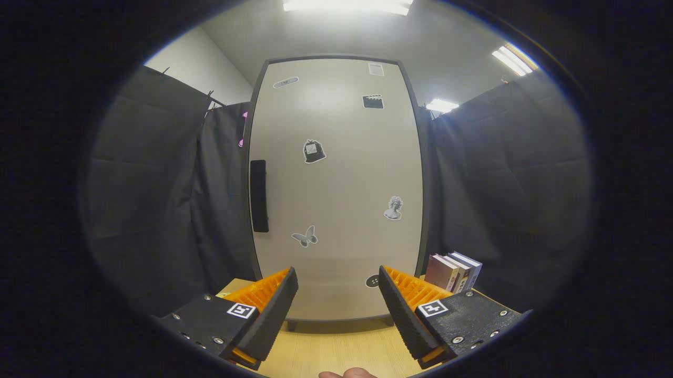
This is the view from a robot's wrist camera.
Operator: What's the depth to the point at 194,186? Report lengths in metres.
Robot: 0.779 metres from the camera.
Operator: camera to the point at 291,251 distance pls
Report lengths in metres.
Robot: Depth: 0.278 metres.
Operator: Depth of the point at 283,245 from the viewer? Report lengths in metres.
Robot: About 0.277 metres from the camera.
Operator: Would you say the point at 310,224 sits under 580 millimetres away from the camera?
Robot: yes
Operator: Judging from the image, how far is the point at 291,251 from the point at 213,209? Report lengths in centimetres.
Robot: 85.5 centimetres
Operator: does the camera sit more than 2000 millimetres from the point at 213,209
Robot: no
